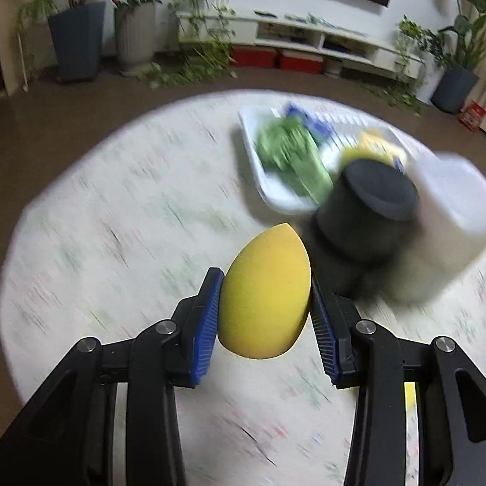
1. Please work out how wide the smooth yellow egg-shaped sponge at [265, 293] is.
around 3.4 cm
2. Need depth of the smooth yellow egg-shaped sponge at [265, 293] from the camera.
around 9.5 cm
3. farther from camera: the white tray at [270, 194] or the translucent plastic container at [463, 214]?
the white tray
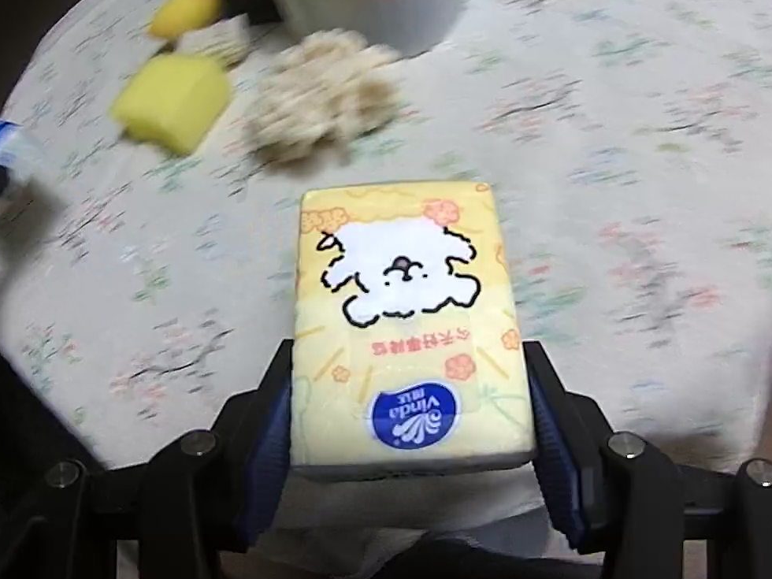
4. Please work out how wide the yellow tissue pack at [410, 367] is.
around 4.9 cm
5. Need depth of the yellow tissue pack at [410, 367] from the camera.
around 9.6 cm
